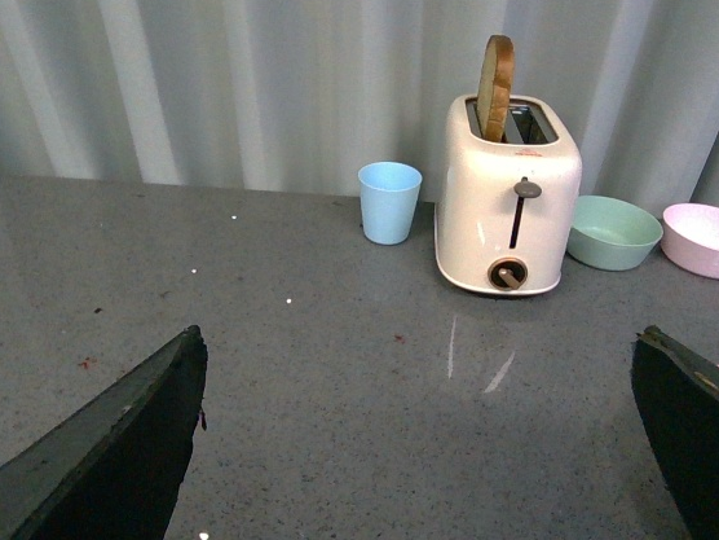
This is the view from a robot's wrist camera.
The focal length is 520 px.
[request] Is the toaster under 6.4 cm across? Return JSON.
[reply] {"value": false}
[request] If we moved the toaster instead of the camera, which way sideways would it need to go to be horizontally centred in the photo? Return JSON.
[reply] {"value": "left"}
